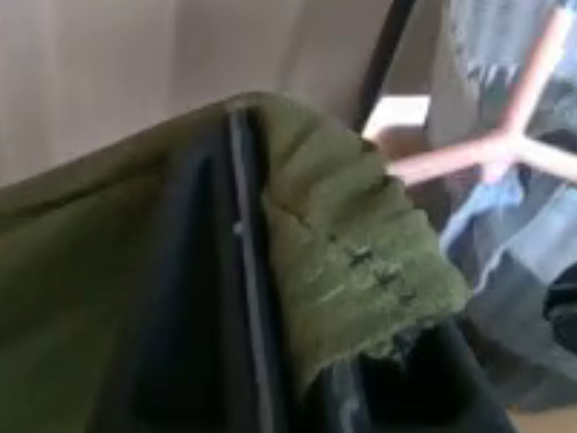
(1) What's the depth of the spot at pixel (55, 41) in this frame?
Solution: approx. 96.1cm
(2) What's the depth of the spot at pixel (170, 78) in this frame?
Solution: approx. 111.9cm
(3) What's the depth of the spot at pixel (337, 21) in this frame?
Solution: approx. 124.5cm
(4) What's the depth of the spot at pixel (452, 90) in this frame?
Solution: approx. 108.6cm
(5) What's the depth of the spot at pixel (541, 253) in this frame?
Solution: approx. 104.5cm
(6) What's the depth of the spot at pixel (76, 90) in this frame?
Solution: approx. 103.9cm
